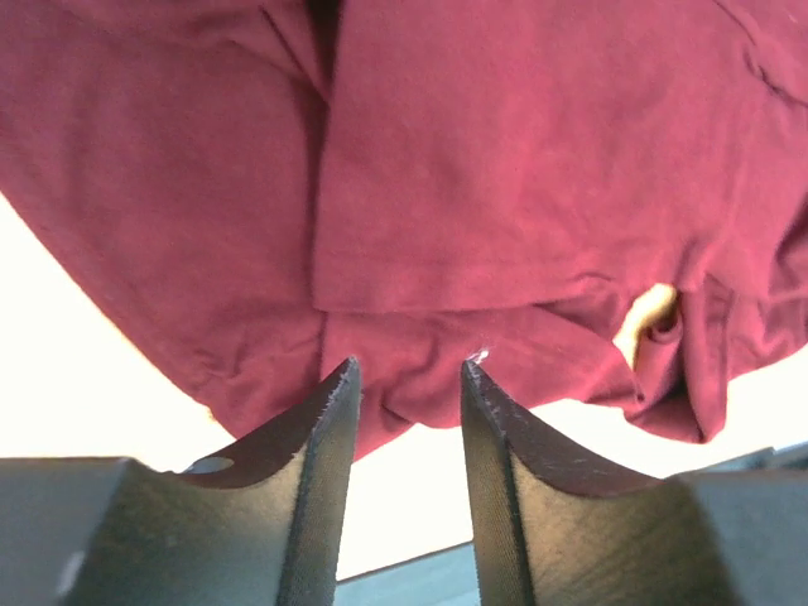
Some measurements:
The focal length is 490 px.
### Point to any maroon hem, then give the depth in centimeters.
(429, 287), 18.9 centimeters

